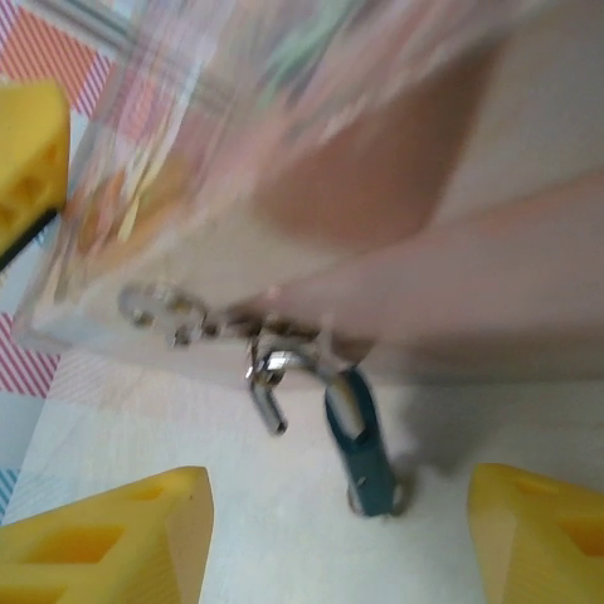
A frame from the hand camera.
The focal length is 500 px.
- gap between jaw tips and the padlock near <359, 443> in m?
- 0.015 m
